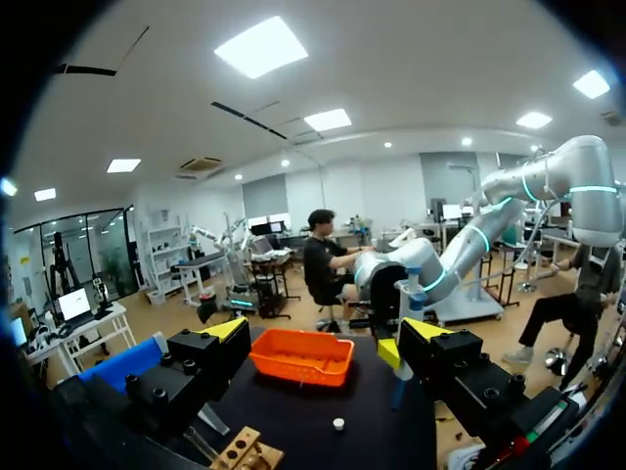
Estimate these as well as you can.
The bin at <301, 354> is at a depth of 0.62 meters.
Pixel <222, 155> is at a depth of 3.36 meters.
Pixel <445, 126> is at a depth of 2.80 meters.
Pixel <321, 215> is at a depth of 1.83 meters.
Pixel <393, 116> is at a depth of 2.65 meters.
